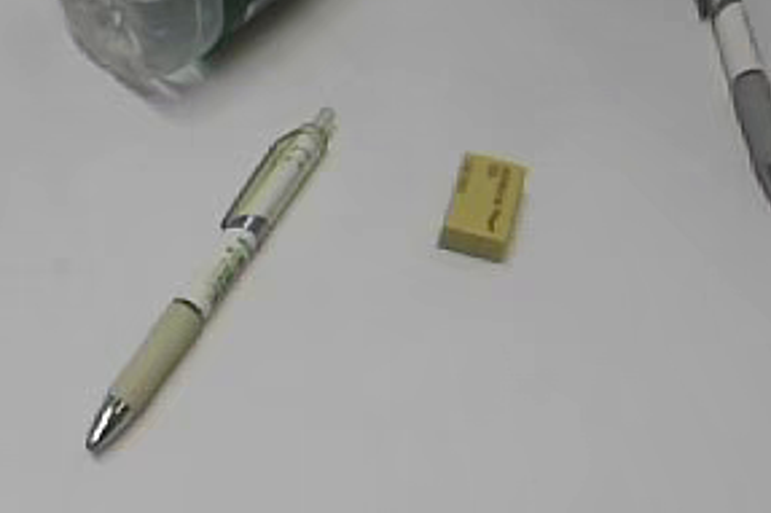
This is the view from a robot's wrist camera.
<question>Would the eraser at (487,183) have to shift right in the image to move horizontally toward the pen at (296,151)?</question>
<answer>no</answer>
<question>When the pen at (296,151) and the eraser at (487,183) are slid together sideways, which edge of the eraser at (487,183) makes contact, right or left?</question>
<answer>left</answer>
